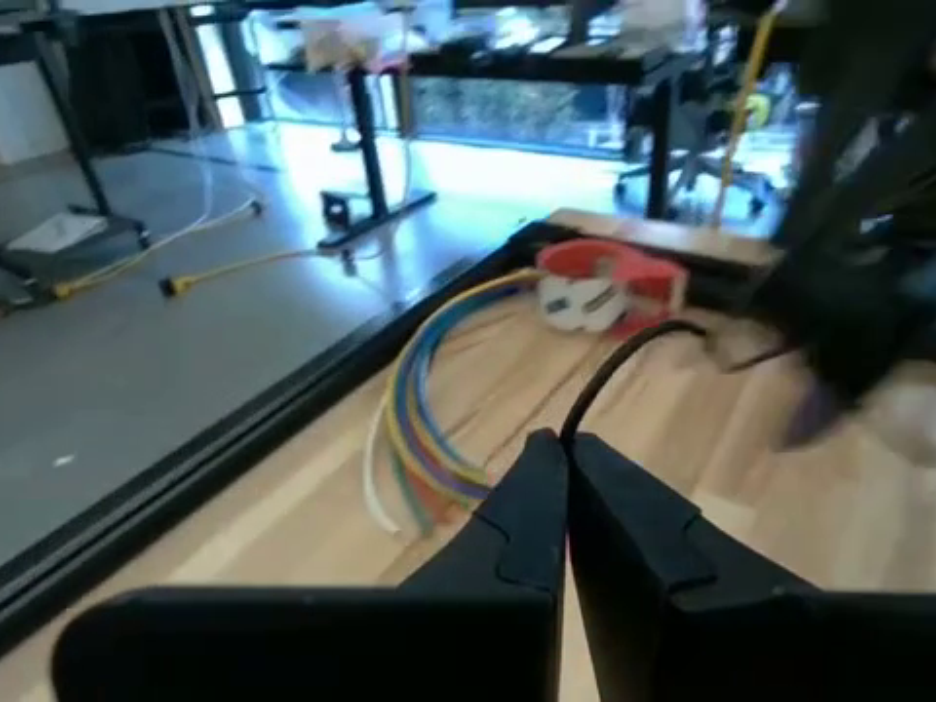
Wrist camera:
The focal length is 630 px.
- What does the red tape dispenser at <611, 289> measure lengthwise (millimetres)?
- Measured end to end, the red tape dispenser at <611, 289> is approximately 127 millimetres.
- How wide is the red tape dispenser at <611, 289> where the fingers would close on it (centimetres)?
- The physical width of the red tape dispenser at <611, 289> comes out to 9 centimetres.
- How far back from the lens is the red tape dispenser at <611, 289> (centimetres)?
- The red tape dispenser at <611, 289> sits 55 centimetres from the camera.
